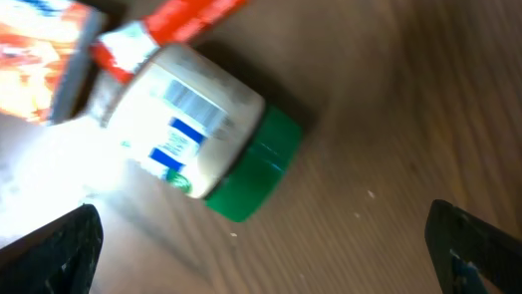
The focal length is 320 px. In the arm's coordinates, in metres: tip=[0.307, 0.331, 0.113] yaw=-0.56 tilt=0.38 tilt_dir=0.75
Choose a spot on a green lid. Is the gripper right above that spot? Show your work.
Green lid: at (244, 188)
Spot straight below the gripper: (245, 178)
Error right in the image ≈ -0.001 m
Error up in the image ≈ -0.006 m
Image right, in the arm's axes = (cos(yaw), sin(yaw)) = (cos(-0.56), sin(-0.56)) = (0.847, -0.531)
Image up, in the arm's axes = (-sin(yaw), cos(yaw)) = (0.531, 0.847)
Move = error right × image right + error up × image up = -0.001 × (0.847, -0.531) + (-0.006) × (0.531, 0.847) = (-0.004, -0.005) m
New position = tip + move = (0.307, 0.331) + (-0.004, -0.005) = (0.303, 0.326) m
Length of the move = √((-0.004)² + (-0.005)²) = 0.006 m
Lined up (within 0.02 m)? 0.006 < 0.02, so yes
